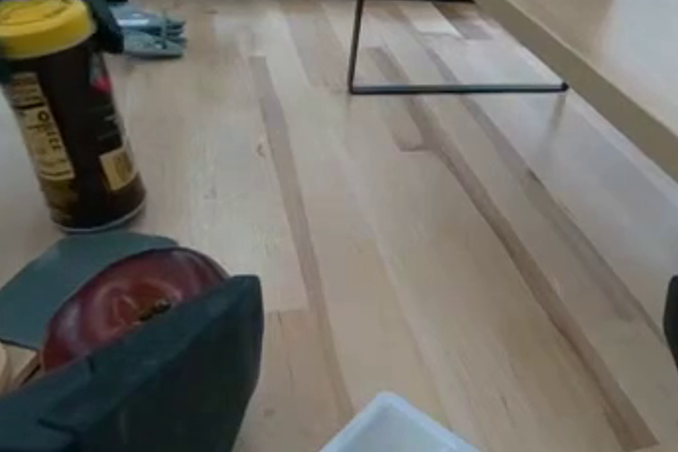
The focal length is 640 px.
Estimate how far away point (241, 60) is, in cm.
52.7
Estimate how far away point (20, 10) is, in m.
0.277
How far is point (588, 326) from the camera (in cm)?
33.0
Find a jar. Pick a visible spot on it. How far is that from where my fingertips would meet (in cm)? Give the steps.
Where the fingertips would meet: at (469, 309), depth ≈ 10.9 cm
Jar: at (38, 24), depth ≈ 26.8 cm
Ahead = object depth - fingertip depth = 26.8 - 10.9 = 15.9 cm
Right of the fingertips ≈ -16.6 cm
Down from the fingertips ≈ -9.2 cm
Straight-line distance = √(ahead² + right² + down²) = √(15.9² + (-16.6)² + (-9.2)²) = 24.8 cm
